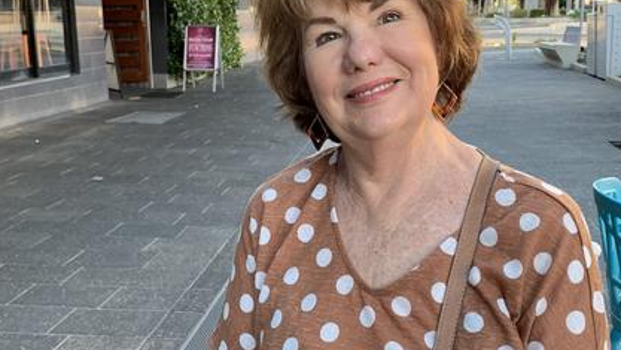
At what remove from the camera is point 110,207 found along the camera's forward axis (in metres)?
5.27

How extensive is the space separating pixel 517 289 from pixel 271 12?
0.69 meters

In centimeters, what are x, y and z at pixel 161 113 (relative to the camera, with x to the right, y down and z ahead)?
(-198, -81, 1003)

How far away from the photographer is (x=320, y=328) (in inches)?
51.5

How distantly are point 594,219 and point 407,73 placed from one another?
12.7ft

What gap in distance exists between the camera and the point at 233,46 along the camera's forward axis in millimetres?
16012

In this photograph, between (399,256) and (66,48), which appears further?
(66,48)

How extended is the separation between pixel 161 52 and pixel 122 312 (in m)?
10.1

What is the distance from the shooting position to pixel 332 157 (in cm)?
156

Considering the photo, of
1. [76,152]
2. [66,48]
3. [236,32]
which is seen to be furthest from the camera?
[236,32]

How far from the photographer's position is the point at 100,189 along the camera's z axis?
19.0ft

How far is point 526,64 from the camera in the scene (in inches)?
700

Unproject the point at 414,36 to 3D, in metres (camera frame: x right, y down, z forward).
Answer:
(0.19, -0.25, 1.37)

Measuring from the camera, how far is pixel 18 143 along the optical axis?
7.72 m

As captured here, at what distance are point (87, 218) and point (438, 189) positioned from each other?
4.05m

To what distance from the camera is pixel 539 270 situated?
116cm

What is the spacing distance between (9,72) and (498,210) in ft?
28.8

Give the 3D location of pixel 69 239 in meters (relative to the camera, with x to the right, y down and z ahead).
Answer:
(-1.45, 0.39, 4.56)

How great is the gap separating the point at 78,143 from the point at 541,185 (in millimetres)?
7080

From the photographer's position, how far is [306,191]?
1.51 meters

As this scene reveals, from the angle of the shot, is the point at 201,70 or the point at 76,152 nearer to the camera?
the point at 76,152

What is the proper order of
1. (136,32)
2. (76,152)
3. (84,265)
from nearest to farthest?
(84,265) < (76,152) < (136,32)

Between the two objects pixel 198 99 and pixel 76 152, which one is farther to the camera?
pixel 198 99
